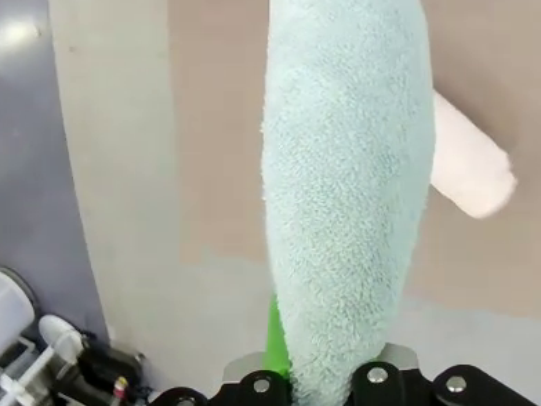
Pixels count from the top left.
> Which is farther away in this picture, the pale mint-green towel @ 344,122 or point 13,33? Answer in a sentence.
It would be point 13,33.
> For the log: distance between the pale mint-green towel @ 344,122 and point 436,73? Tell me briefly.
Somewhere around 0.45 meters.
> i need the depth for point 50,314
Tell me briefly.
About 2.76 meters.
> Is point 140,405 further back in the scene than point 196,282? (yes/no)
yes
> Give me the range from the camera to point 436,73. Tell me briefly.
About 0.53 meters.
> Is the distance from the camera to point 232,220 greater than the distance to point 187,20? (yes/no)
yes
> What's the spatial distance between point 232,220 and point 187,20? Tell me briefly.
Around 0.29 meters.
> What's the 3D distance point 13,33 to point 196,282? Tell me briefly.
Straight line: 1.32 meters.
